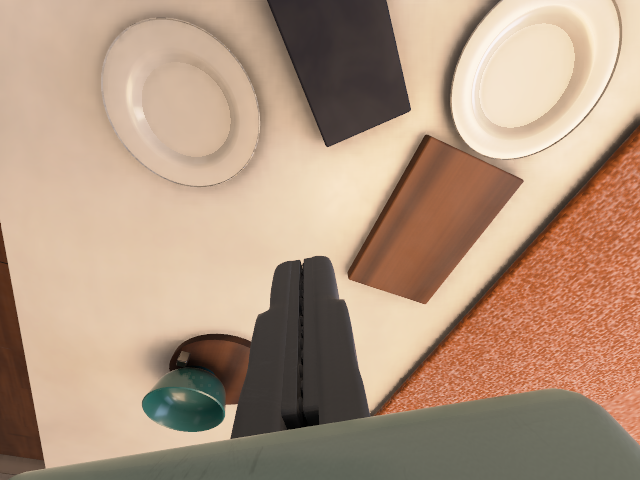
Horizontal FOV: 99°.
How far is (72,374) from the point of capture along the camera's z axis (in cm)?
39.7

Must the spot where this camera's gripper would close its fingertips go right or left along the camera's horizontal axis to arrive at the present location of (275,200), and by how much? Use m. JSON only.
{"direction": "left", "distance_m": 0.036}

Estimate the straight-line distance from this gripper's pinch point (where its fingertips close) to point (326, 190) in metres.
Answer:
0.138

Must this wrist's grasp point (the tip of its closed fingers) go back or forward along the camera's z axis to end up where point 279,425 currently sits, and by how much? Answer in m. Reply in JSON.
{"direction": "back", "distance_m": 0.081}

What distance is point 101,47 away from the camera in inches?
8.08

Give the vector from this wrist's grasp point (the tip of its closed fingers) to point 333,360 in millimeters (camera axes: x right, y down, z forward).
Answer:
(10, 25, -70)

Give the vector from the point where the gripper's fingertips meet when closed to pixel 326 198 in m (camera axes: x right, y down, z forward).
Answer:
(0.013, -0.043, 0.132)

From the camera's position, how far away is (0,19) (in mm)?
196

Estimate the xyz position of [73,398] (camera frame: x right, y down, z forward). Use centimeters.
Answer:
(-38.2, 24.6, 42.7)

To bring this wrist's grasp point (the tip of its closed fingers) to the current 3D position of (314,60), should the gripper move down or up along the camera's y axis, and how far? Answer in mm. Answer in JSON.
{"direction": "up", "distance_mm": 127}

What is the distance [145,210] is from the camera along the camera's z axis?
0.271 metres

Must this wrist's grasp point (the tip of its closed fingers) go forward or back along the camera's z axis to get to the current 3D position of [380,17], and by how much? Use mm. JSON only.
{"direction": "forward", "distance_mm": 43}

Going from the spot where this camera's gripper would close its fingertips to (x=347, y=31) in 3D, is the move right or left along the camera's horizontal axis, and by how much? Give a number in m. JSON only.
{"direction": "right", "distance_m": 0.025}

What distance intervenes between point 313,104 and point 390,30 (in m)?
0.068

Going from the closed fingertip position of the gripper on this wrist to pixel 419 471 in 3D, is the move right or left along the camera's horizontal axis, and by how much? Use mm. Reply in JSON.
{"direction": "right", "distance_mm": 18}

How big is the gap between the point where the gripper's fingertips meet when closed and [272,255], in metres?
0.171

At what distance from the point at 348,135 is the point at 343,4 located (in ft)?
0.261

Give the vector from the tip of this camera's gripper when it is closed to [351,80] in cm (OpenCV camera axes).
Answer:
(3.0, -11.7, 6.2)

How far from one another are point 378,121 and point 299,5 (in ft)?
0.294

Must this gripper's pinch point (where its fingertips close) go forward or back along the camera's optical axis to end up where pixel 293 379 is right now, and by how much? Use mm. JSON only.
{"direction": "back", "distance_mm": 72}
